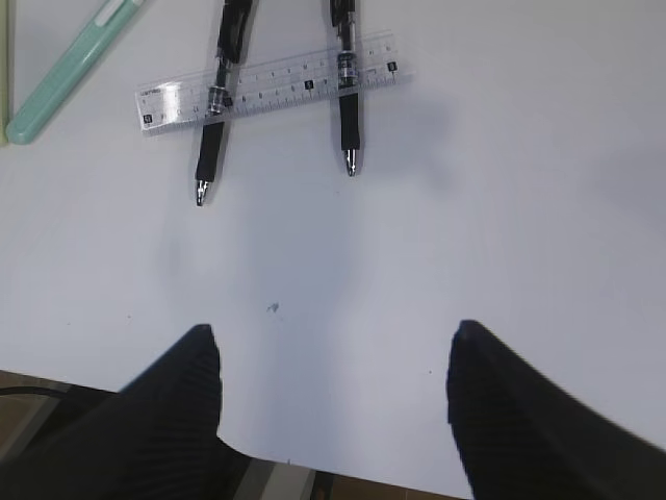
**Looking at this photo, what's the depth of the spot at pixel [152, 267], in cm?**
approx. 32.7 cm

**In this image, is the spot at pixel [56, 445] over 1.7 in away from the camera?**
yes

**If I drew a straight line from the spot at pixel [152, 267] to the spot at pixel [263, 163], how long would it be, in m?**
approx. 0.098 m

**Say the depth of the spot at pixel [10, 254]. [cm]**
approx. 33.3 cm

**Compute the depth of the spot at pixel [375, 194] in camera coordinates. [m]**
approx. 0.315 m

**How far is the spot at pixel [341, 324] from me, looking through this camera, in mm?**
approx. 320 mm

